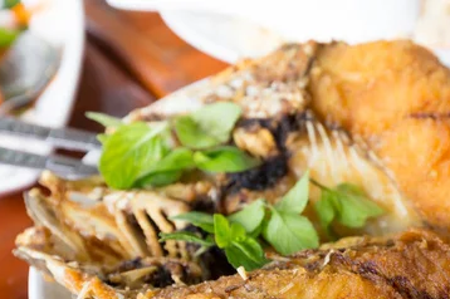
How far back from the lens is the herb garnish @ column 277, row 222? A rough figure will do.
0.36 m
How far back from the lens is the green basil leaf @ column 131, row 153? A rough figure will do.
0.38 m
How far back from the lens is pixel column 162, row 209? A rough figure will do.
0.37 m
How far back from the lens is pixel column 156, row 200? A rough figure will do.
0.37 m
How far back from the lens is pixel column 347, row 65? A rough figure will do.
0.40 m
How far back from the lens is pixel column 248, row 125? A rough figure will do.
0.39 m
